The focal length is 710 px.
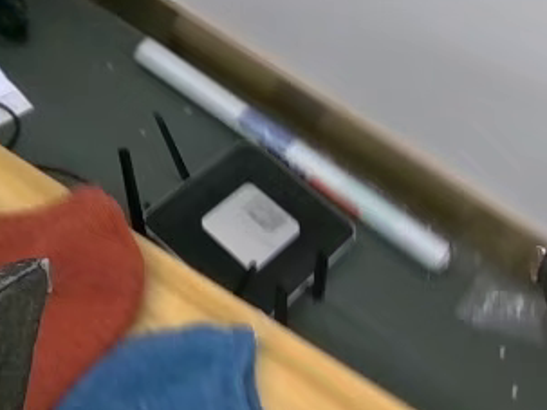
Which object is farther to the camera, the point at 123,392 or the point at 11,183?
the point at 11,183

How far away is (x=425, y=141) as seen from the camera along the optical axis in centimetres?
102.5

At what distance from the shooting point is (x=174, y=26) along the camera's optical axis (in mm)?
1179

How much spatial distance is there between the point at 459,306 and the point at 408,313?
0.261ft

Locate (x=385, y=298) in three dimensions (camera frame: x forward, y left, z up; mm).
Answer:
(1032, -161, -135)

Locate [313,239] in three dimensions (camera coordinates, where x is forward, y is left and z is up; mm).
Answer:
(1036, -57, -49)

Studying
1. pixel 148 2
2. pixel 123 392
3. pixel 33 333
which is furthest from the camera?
pixel 148 2

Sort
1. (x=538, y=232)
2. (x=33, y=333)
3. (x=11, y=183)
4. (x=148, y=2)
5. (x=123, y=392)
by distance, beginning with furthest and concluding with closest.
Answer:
(x=148, y=2) > (x=538, y=232) > (x=11, y=183) > (x=123, y=392) > (x=33, y=333)

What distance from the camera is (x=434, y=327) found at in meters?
1.02

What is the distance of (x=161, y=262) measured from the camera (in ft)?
0.86

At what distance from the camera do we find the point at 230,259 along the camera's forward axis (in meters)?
0.99

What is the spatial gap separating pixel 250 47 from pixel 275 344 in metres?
0.91

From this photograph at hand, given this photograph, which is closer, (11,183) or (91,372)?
(91,372)

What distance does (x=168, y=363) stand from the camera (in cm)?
23.6

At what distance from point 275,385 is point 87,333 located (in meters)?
0.07

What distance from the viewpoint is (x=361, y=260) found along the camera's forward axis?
1.06m

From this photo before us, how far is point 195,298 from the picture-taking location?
0.838 feet

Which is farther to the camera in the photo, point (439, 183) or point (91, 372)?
point (439, 183)

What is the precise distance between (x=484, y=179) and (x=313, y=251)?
0.26 m

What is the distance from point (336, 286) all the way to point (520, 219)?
27.5cm

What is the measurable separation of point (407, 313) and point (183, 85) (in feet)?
1.67

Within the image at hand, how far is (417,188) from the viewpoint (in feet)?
3.59

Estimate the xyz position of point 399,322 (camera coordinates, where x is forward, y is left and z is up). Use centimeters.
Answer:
(101.5, -17.9, -16.6)
